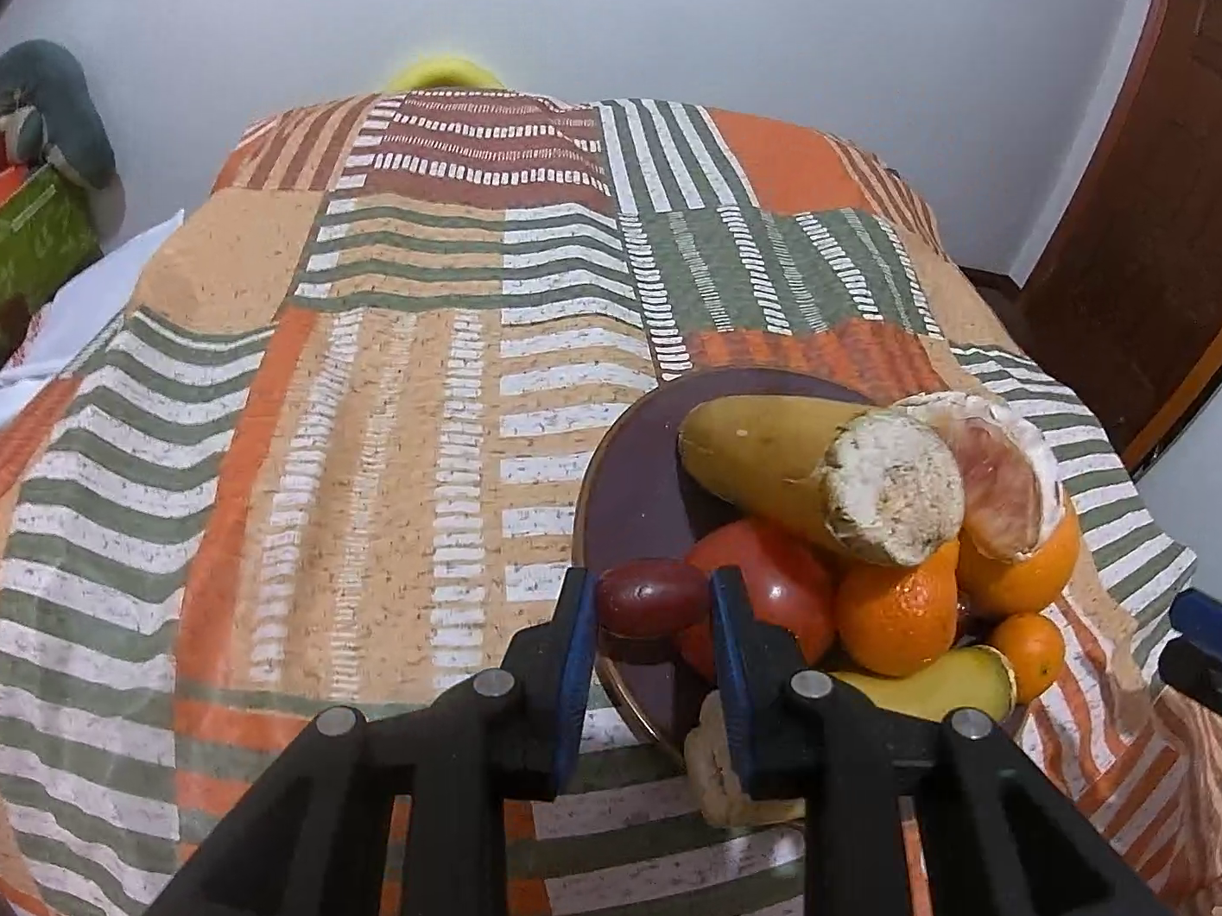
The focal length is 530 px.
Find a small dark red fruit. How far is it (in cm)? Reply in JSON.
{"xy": [651, 595], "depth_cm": 12.0}
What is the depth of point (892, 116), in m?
1.168
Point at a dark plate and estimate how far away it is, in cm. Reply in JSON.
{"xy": [641, 479], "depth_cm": 18.2}
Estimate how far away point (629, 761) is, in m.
0.132
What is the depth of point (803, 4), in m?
0.882
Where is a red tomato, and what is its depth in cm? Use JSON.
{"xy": [769, 584], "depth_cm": 12.8}
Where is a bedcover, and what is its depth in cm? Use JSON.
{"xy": [356, 411], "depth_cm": 19.2}
